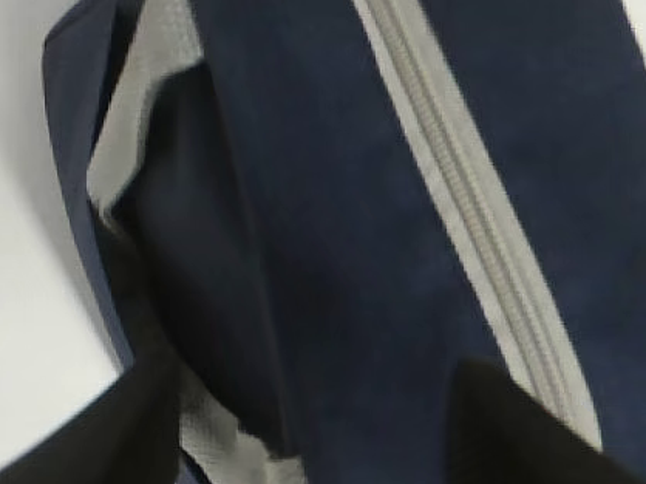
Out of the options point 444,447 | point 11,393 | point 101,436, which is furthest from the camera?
point 11,393

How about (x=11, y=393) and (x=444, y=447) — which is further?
(x=11, y=393)

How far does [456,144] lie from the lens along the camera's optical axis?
0.438 feet

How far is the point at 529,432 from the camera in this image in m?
0.094

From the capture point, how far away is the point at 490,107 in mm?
138

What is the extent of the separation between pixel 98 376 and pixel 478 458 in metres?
0.270

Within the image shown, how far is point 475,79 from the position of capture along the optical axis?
13.7 cm

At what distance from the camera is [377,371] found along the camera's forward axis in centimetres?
12.6

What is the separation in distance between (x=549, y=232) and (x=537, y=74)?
2.9 centimetres

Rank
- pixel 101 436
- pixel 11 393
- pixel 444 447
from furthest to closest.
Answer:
1. pixel 11 393
2. pixel 444 447
3. pixel 101 436

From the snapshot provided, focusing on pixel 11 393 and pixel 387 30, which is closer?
pixel 387 30

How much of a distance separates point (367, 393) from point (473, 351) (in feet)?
0.067

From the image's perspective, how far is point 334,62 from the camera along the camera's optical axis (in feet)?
0.425

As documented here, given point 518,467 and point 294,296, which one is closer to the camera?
point 518,467

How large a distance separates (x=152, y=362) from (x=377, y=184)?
0.048m

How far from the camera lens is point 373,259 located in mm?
128

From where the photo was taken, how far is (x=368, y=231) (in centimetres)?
12.8

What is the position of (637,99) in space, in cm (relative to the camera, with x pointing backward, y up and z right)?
(-14.8, 2.7, 6.0)

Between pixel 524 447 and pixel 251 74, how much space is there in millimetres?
72

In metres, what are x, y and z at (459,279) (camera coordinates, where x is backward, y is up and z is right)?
(-0.131, -0.006, 0.024)

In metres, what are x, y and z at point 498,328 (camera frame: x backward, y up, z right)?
(-0.132, -0.015, 0.030)

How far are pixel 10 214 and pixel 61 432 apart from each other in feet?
0.900

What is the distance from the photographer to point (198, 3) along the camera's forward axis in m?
0.125
